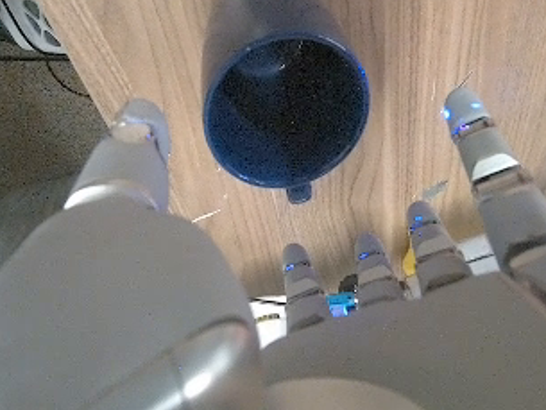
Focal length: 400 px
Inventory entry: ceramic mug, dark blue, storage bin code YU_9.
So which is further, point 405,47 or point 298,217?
point 298,217
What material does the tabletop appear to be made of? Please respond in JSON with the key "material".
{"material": "wood"}
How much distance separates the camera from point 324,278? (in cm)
~47.1 cm
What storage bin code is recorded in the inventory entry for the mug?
The recorded storage bin code is YU_9.
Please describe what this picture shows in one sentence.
The picture shows a grey robotic hand with several fingers reaching toward a dark blue mug on a table, viewed from above.
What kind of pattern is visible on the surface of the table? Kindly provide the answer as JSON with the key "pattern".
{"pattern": "wood grain"}
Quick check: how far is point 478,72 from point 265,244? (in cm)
~24.0 cm
